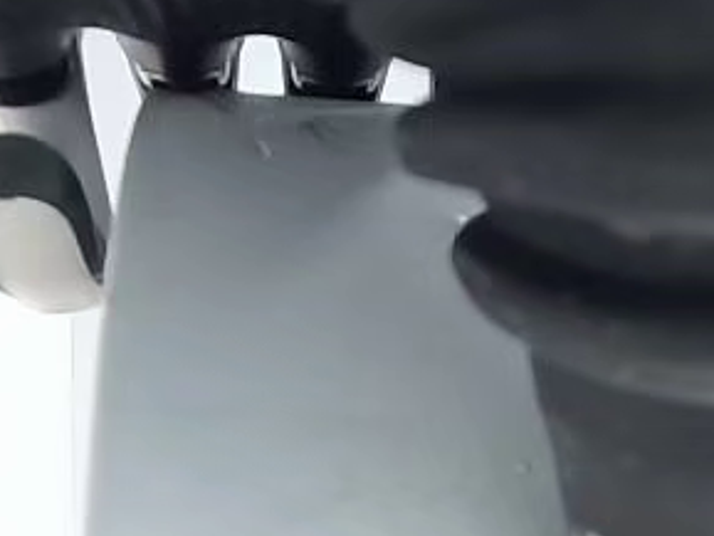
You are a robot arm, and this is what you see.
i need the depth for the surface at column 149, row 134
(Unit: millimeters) Somewhere near 97 millimeters.
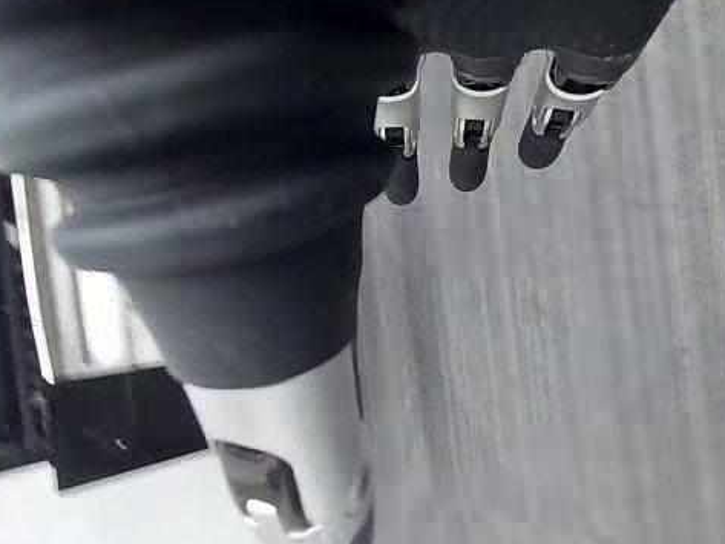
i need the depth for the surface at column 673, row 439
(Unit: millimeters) Somewhere near 581 millimeters.
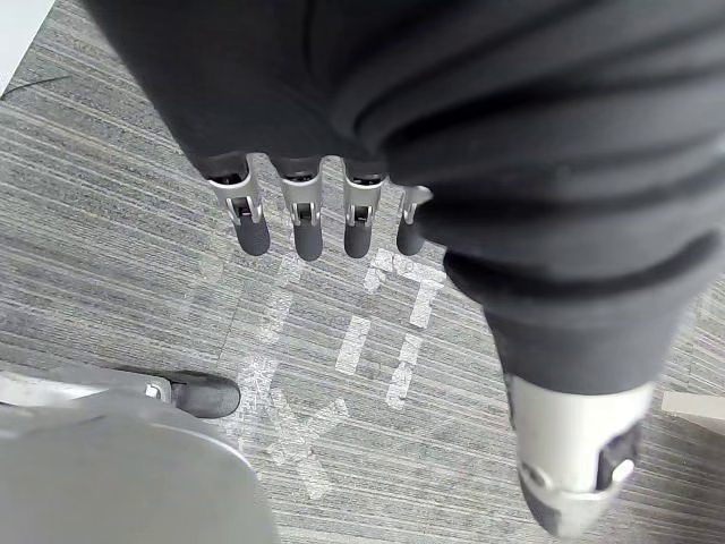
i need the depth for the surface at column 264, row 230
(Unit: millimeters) Somewhere near 163 millimeters.
